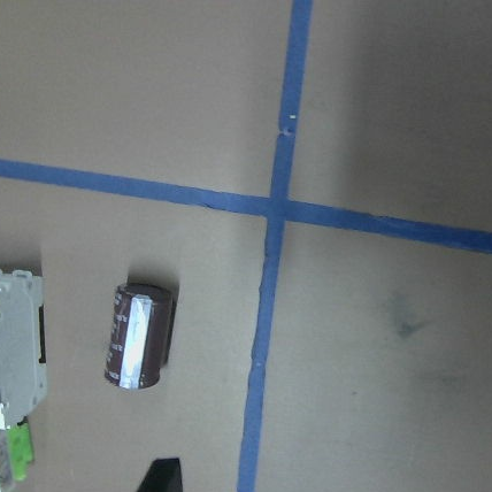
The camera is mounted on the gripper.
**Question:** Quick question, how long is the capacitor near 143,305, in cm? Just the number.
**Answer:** 5.5

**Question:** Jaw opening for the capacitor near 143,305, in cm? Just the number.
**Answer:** 3.0

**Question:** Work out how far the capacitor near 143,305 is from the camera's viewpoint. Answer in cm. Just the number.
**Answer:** 27.0

